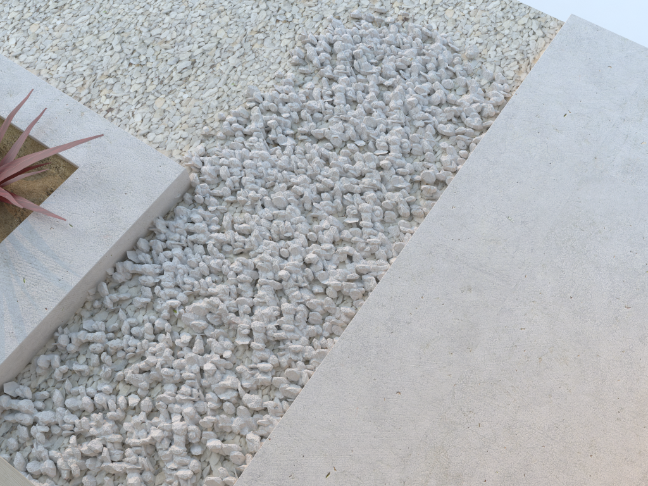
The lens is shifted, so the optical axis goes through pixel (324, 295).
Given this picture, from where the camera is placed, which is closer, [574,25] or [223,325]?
[223,325]

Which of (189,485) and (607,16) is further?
(607,16)

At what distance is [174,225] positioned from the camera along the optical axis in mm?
2066

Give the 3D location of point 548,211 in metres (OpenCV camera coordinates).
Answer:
(0.83, -0.31, 2.08)

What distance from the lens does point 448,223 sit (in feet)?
6.75

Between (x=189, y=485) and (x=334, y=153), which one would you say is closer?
(x=189, y=485)

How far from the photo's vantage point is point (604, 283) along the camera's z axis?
1965 millimetres

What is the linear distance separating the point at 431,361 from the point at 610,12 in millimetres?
2865

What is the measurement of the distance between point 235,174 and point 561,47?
1.50 meters

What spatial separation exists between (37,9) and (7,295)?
1.48 m

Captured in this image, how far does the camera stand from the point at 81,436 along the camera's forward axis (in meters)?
1.81

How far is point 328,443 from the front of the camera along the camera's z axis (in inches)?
69.0

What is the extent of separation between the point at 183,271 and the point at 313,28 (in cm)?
130

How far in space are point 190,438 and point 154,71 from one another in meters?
1.58

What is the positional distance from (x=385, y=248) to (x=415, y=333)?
0.35 meters

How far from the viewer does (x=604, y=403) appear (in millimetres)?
1803

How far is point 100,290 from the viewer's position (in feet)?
6.48

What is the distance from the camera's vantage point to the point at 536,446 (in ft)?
5.74

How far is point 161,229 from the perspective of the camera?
6.78ft

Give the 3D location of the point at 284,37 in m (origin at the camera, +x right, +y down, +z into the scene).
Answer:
(-0.18, -1.15, 2.48)

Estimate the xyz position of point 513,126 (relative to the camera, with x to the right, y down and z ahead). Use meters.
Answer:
(0.76, -0.68, 2.23)

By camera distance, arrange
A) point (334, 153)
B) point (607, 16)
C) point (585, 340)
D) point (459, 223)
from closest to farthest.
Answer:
point (585, 340) → point (459, 223) → point (334, 153) → point (607, 16)

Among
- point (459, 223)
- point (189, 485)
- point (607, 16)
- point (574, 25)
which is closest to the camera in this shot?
point (189, 485)
